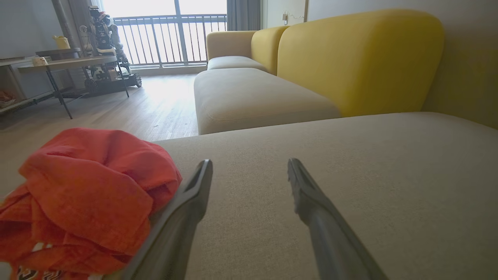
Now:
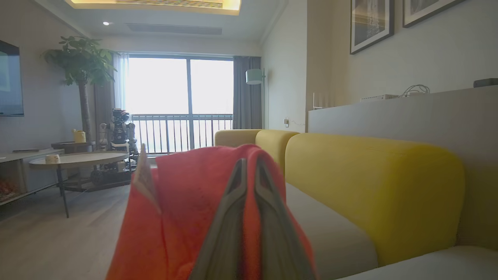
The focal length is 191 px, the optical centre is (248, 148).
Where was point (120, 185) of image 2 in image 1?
[116, 91]
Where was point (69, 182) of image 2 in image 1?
[66, 93]
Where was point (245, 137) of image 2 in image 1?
[240, 39]
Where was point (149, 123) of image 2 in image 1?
[134, 27]
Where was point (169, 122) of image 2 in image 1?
[156, 26]
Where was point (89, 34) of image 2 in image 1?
out of view
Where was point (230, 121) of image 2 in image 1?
[224, 23]
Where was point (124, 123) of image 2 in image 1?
[106, 25]
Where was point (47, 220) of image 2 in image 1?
[54, 121]
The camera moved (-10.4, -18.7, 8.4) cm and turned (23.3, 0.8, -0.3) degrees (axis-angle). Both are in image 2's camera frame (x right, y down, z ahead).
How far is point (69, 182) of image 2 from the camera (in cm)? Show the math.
Match in image 1: (66, 93)
Lens distortion: too large to triangulate
Estimated depth ~ 225.7 cm
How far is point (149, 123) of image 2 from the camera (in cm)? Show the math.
Match in image 1: (134, 27)
Lens distortion: small
With the camera's turn undone = (134, 27) rotated by (-23.3, -0.8, 0.3) degrees = (148, 117)
Parallax in y = 117 - 123 = -6 px, too small to triangulate
Estimated depth ~ 372.0 cm
